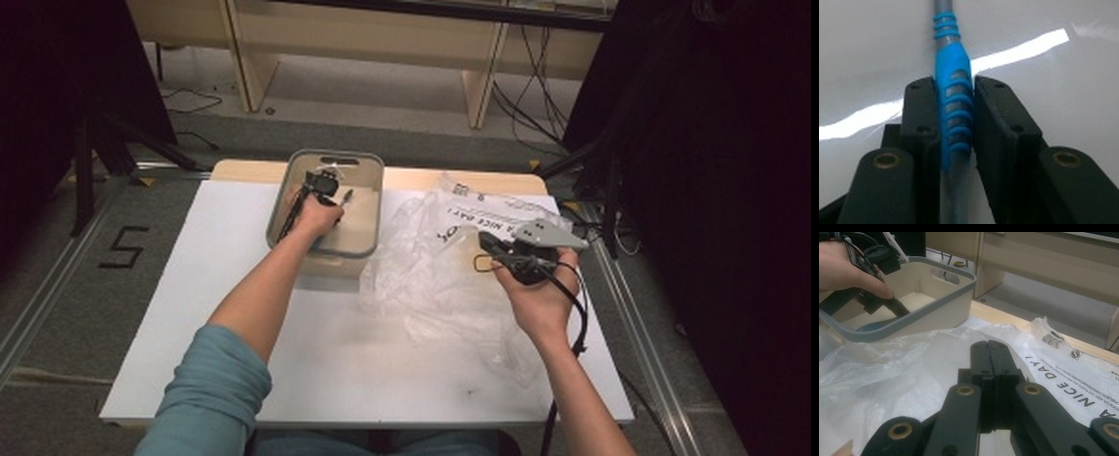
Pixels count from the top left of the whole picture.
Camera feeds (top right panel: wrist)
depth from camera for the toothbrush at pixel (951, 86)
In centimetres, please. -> 9.1 cm
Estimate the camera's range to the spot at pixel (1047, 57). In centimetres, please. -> 12.4 cm
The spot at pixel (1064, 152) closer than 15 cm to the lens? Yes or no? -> Yes
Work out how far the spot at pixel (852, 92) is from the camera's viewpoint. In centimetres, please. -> 11.5 cm
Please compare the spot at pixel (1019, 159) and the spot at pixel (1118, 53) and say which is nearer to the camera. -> The spot at pixel (1019, 159)
